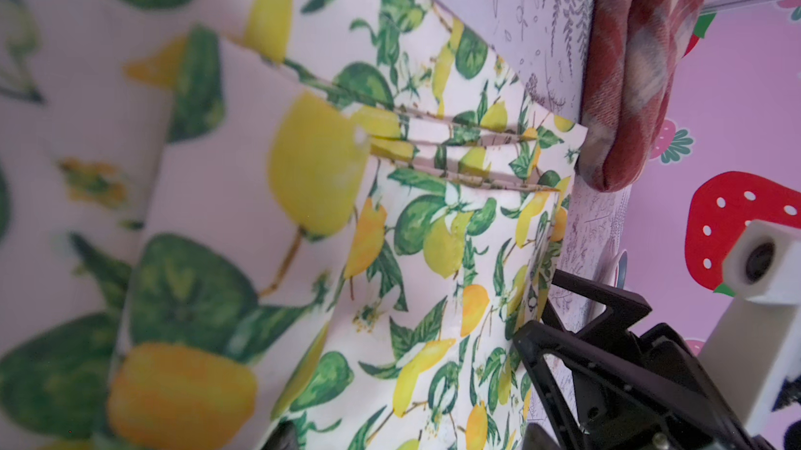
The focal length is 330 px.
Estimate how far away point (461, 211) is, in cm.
12.1
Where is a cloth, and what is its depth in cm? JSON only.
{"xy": [646, 11], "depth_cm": 24.1}
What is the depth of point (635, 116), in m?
0.248
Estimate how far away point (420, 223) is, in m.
0.107
